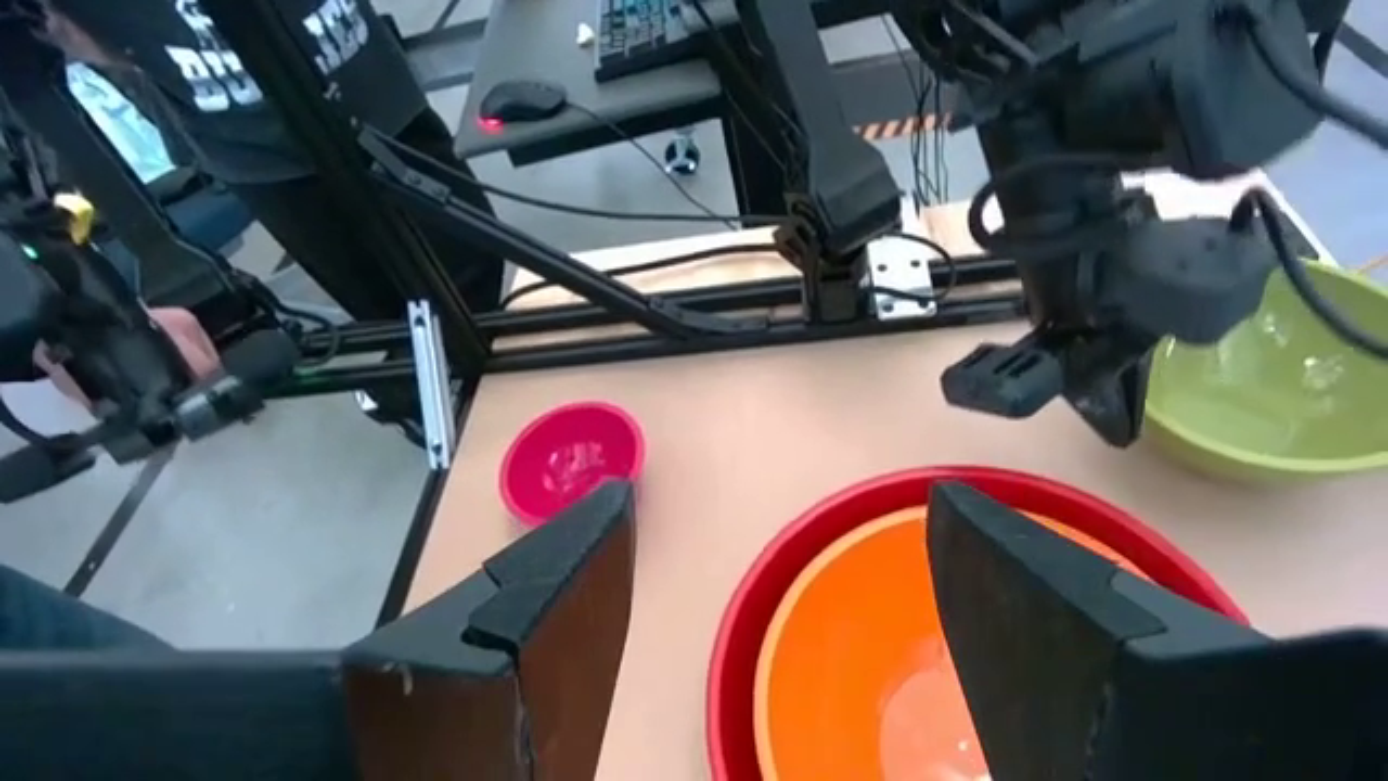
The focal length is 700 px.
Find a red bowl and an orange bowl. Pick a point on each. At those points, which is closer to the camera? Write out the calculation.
Red bowl: pixel (580, 445), depth ≈ 60.3 cm
Orange bowl: pixel (836, 706), depth ≈ 40.3 cm
Comparison: 40.3 < 60.3
Answer: orange bowl
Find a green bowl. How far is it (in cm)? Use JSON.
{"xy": [1269, 400], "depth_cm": 48.2}
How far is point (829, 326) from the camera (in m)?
0.66
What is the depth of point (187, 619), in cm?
174.1
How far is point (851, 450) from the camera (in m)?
0.58
